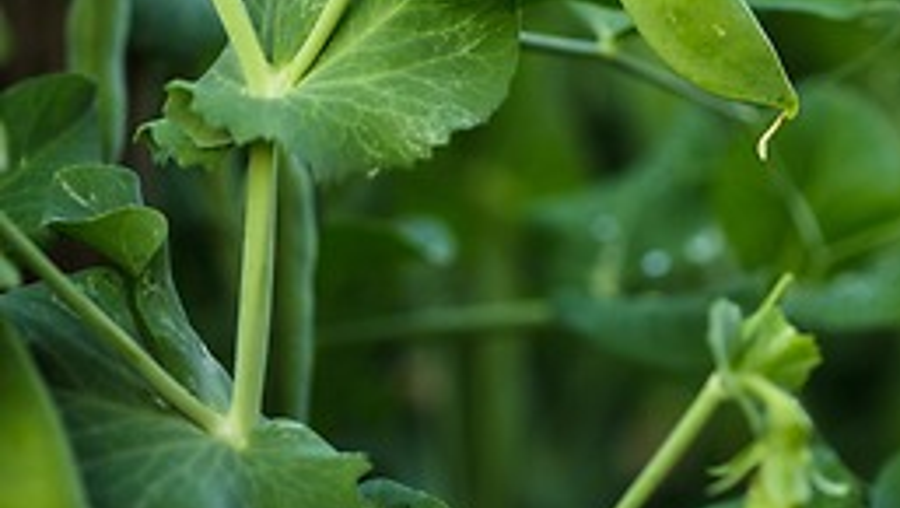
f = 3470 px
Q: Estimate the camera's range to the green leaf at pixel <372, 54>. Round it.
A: 18 inches.
